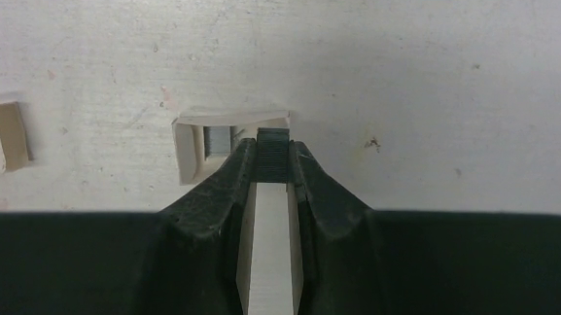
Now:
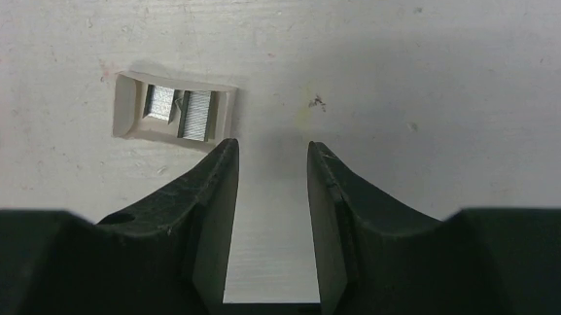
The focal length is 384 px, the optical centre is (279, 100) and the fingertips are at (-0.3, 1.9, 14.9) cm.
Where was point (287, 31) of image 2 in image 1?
[353, 74]
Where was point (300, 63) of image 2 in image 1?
[362, 106]
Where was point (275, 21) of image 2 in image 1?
[343, 64]
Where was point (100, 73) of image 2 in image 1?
[160, 98]
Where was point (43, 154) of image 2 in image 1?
[89, 173]
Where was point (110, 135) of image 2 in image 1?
[163, 161]
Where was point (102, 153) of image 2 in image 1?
[153, 177]
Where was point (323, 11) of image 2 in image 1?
[389, 59]
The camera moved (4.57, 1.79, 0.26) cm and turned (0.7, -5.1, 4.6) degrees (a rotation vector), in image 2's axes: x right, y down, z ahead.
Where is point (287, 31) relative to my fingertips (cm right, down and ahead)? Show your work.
In image 1: (353, 74)
Lens distortion: small
Without the rotation = (353, 74) rotated by (-0.7, 5.1, -4.6) degrees = (387, 71)
Shift in x = 387 - 287 = 100 px
Pixels from centre = 387 - 279 = 108 px
Depth = (focal length · move right - pixels from centre · move ahead) / shift = (384 · 4.57 - 108 · 0.26) / 100 = (1754.88 - 28.08) / 100 = 1726.8 / 100 = 17.3 cm
Right of the camera = (x - centre x) · depth / focal length = (287 - 279) · 17.3 / 384 = 0.4 cm
Down from the camera = (y - centre y) · depth / focal length = (31 - 100) · 17.3 / 384 = -3.1 cm
Offset = (right, down, depth) - fingertips = (0.4, -3.1, 17.3) - (-0.3, 1.9, 14.9) = (0.7, -5.0, 2.4) cm
Would the fingertips close on that exact spot? no
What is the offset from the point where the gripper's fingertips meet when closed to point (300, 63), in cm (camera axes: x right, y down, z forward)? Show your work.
In image 1: (362, 106)
Lens distortion: small
Without the rotation = (362, 106) rotated by (-0.7, 5.1, -4.6) degrees = (399, 103)
Shift in x = 399 - 300 = 99 px
Pixels from centre = 399 - 279 = 120 px
Depth = (focal length · move right - pixels from centre · move ahead) / shift = (384 · 4.57 - 120 · 0.26) / 99 = (1754.88 - 31.2) / 99 = 1723.68 / 99 = 17.4 cm
Right of the camera = (x - centre x) · depth / focal length = (300 - 279) · 17.4 / 384 = 1.0 cm
Down from the camera = (y - centre y) · depth / focal length = (63 - 100) · 17.4 / 384 = -1.7 cm
Offset = (right, down, depth) - fingertips = (1.0, -1.7, 17.4) - (-0.3, 1.9, 14.9) = (1.3, -3.6, 2.5) cm
Would the fingertips close on that exact spot? no
